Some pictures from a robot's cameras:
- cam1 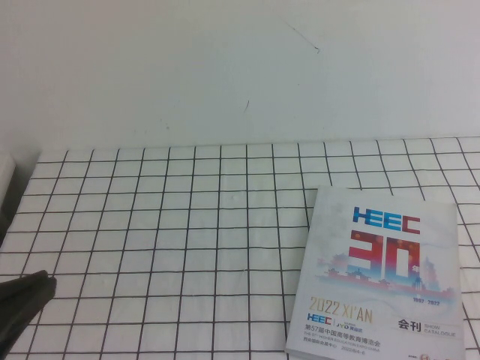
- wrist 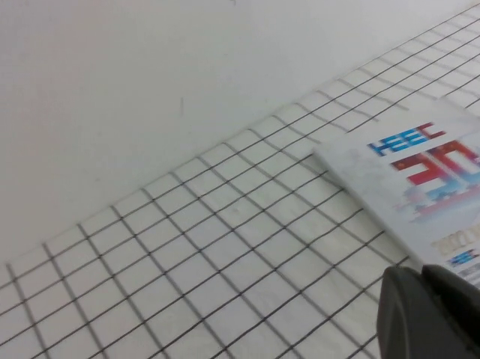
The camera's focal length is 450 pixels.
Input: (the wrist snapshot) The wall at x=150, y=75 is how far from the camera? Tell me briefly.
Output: About 0.55 meters.
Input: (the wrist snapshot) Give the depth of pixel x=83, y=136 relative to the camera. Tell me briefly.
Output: 0.54 meters from the camera.
